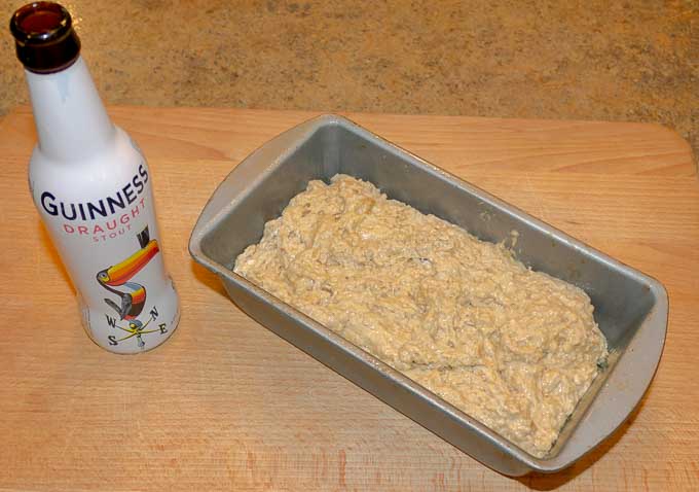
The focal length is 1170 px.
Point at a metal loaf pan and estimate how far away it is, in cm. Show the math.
Pixel: (456, 206)
Endpoints: (226, 181), (646, 387)
Size in pixels = √((646 − 226)² + (387 − 181)²) = 468 px
Real size ≈ 26.2 cm
Depth = focal length × real size ÷ size in pixels = 1170 × 26.2 ÷ 468 = 65.5 cm
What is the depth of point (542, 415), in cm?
61.4
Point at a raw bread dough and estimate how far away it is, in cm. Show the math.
Pixel: (435, 305)
Endpoints: (271, 221), (586, 388)
Size in pixels = √((586 − 271)² + (388 − 221)²) = 357 px
Real size ≈ 19.8 cm
Depth = focal length × real size ÷ size in pixels = 1170 × 19.8 ÷ 357 = 64.9 cm
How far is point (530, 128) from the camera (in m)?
0.777
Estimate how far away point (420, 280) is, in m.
0.662
